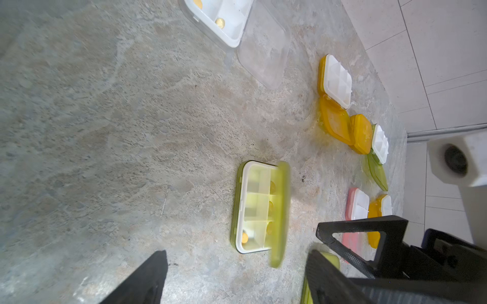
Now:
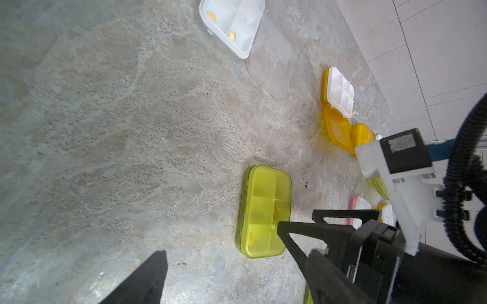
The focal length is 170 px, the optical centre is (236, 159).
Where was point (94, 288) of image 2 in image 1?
[78, 294]
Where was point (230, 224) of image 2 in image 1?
[223, 221]
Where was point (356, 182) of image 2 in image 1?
[354, 174]
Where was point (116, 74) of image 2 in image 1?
[92, 66]
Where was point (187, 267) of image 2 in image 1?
[178, 267]
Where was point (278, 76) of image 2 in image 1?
[271, 66]
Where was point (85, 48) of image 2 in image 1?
[56, 38]
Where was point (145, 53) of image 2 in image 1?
[124, 43]
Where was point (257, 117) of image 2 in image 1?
[250, 110]
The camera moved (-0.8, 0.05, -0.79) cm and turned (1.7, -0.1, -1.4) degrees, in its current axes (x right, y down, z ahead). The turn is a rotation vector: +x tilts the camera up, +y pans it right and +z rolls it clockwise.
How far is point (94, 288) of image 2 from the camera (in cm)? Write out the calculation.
Same point in image 1: (78, 294)
Lens distortion: small, but non-square pixels can throw off triangulation
Depth by eye ≈ 11.8 cm
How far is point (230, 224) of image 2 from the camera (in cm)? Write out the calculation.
Same point in image 1: (223, 221)
Lens distortion: small
Without the rotation = (223, 221) rotated by (-1.7, 0.1, 1.4) degrees = (222, 226)
Parallax in x = 222 − 230 = -8 px, too small to triangulate
Depth by eye ≈ 18.3 cm
